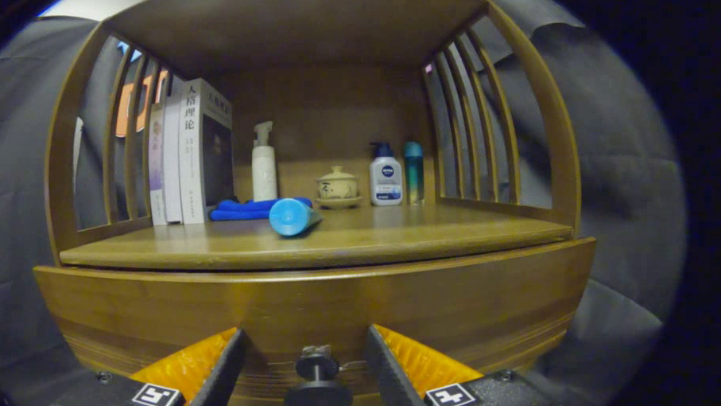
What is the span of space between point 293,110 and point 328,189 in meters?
0.212

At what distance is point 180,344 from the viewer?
11.2cm

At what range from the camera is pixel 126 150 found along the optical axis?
25.1 cm

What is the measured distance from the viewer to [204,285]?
11.8cm

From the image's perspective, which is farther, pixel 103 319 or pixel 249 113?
pixel 249 113

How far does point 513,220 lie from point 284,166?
41.9 centimetres

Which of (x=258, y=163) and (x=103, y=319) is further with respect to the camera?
(x=258, y=163)

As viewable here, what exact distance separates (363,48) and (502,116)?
30.5cm

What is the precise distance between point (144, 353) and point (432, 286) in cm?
21.8

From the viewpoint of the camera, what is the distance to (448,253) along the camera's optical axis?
0.161 m

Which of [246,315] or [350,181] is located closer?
[246,315]

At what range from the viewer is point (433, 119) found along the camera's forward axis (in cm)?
49.8

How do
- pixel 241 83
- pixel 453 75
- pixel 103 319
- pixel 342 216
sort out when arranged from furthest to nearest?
pixel 241 83 → pixel 453 75 → pixel 342 216 → pixel 103 319

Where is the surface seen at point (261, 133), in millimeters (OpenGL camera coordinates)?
(-186, 161, -458)

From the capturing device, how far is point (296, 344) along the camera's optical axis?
12.9 centimetres

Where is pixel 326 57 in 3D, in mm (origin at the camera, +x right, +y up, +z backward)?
(-52, 356, -455)

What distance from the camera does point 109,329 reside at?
9.8 centimetres

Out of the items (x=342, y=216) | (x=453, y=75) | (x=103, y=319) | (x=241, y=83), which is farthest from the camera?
(x=241, y=83)

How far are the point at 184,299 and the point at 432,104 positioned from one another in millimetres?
556

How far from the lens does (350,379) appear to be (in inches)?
5.29

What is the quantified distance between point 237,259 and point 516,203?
1.098ft

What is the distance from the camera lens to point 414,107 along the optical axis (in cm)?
52.7

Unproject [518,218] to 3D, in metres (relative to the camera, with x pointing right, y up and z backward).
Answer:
(0.190, -0.014, -0.259)
